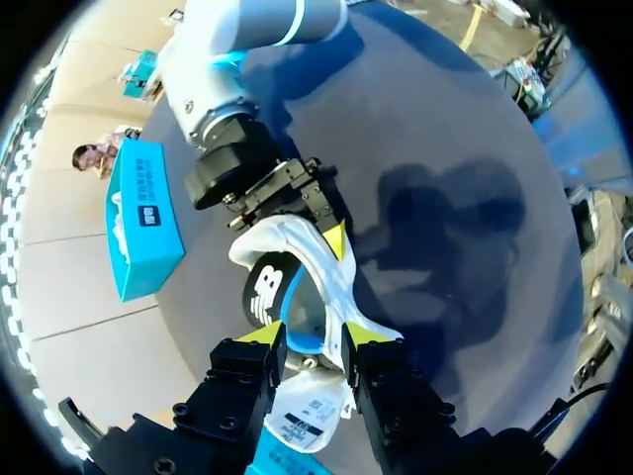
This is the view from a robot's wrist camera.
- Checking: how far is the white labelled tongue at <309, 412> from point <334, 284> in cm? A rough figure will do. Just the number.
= 12
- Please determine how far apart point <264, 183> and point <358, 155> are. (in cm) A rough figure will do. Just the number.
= 12
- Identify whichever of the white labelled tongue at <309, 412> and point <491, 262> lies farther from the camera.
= point <491, 262>
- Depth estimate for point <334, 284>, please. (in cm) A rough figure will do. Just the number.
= 18
